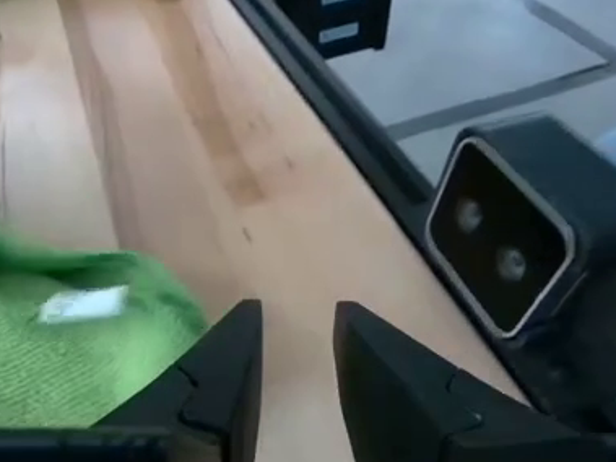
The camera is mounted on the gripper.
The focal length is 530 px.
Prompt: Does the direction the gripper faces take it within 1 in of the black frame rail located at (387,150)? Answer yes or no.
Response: No.

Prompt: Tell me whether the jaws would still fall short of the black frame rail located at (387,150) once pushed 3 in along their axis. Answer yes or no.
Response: Yes.

